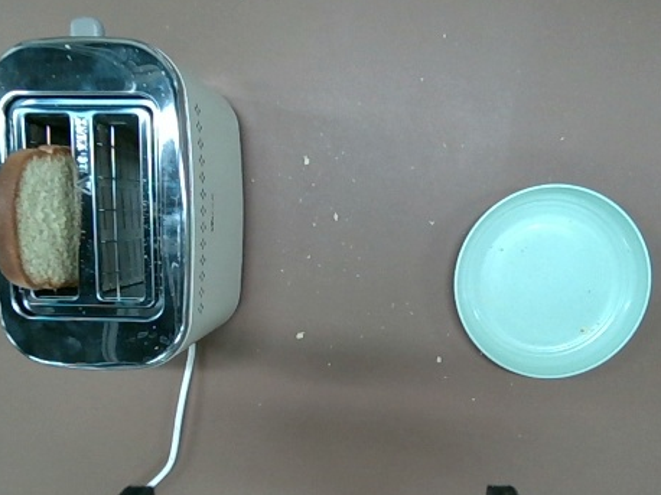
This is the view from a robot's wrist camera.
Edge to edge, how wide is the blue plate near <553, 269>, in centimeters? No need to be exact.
20
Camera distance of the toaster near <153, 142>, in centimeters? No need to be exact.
40
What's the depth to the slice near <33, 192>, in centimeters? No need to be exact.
39
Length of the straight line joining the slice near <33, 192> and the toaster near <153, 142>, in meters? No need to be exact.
0.09
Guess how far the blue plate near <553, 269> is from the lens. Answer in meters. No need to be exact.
0.58
